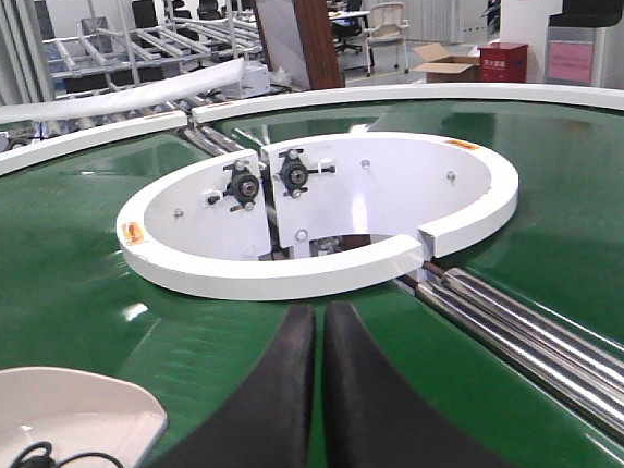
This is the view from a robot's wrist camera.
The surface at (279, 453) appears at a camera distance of sixty-five millimetres.
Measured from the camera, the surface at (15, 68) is two thousand three hundred sixty-three millimetres away.
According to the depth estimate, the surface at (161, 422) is four hundred seventy-seven millimetres from the camera.
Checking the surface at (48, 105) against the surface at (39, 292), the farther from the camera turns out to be the surface at (48, 105).
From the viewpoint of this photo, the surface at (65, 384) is four hundred eighty-six millimetres away.
